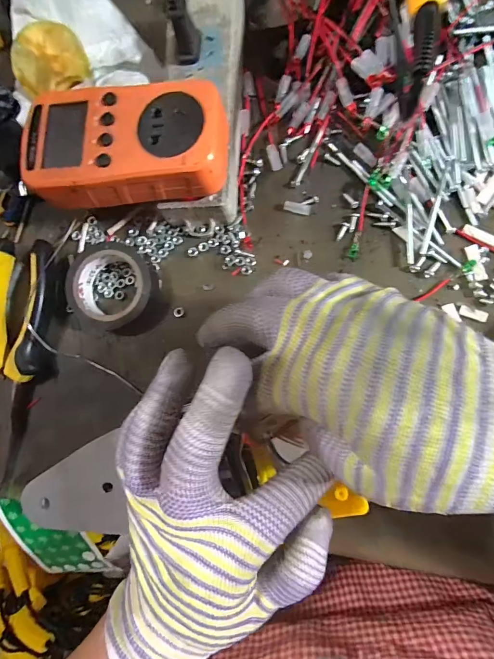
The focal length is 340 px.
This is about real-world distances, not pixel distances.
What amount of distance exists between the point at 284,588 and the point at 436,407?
12.1cm

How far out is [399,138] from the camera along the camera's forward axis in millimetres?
242

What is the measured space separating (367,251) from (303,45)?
0.159 metres

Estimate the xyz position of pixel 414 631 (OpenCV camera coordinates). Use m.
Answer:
(0.091, 0.165, 0.186)

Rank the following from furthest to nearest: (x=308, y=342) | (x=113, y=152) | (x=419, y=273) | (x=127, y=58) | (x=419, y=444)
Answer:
1. (x=127, y=58)
2. (x=419, y=273)
3. (x=113, y=152)
4. (x=308, y=342)
5. (x=419, y=444)

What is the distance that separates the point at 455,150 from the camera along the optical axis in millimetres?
238

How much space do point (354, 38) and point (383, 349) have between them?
0.239 m

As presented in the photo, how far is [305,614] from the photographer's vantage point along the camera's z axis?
0.731ft

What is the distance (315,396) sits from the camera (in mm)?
122

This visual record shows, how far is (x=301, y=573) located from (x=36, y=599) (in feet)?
2.827

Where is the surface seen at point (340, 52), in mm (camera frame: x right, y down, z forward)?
(66, -196, 241)

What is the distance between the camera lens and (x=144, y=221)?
0.871 feet

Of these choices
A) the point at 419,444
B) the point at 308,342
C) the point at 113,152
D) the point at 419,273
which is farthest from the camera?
the point at 419,273

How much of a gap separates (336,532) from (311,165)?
25.5 cm

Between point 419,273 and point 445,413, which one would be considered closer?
point 445,413

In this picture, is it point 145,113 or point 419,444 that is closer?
point 419,444

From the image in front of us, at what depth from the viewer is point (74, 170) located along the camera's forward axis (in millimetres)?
206

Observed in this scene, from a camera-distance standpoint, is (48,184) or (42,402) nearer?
(48,184)

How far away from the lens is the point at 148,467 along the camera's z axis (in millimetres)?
149

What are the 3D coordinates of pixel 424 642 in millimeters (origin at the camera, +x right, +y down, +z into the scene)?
(93, 164, 178)

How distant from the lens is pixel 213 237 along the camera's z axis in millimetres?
257

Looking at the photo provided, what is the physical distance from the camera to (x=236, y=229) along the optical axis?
0.831 ft

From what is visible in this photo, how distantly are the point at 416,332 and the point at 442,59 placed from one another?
0.754 ft
